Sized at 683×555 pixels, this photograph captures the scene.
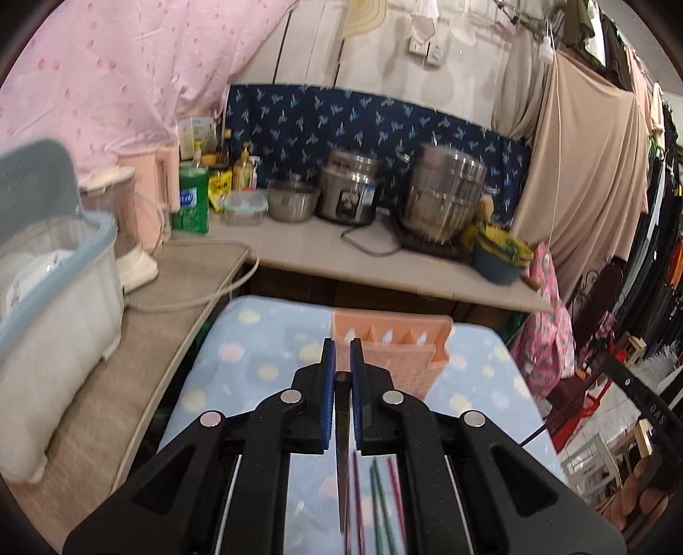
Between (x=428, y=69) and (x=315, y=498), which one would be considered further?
(x=428, y=69)

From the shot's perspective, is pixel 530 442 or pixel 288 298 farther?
pixel 288 298

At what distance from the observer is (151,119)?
51.2cm

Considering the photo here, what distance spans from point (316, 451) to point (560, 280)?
63.78 inches

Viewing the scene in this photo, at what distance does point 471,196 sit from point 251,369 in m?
0.827

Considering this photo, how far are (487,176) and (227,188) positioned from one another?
45.01 inches

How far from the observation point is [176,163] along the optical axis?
1.536 ft

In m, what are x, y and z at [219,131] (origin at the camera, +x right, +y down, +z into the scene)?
(-0.577, -0.681, 0.995)

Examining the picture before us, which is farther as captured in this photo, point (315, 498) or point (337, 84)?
point (337, 84)

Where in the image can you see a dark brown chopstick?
(341,453)

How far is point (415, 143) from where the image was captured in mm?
1021

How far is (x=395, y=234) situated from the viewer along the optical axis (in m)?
1.002

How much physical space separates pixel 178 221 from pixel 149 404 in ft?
1.765

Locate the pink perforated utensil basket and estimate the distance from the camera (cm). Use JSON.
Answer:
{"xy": [397, 354], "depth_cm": 32.9}

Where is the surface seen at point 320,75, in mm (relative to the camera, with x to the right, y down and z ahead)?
(-100, -932, 955)

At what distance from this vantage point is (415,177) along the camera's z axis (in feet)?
2.718

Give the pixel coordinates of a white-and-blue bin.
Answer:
[51, 308]

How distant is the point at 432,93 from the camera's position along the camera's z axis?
0.983 metres

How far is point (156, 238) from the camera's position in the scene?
1.761 ft

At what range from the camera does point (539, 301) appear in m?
0.801
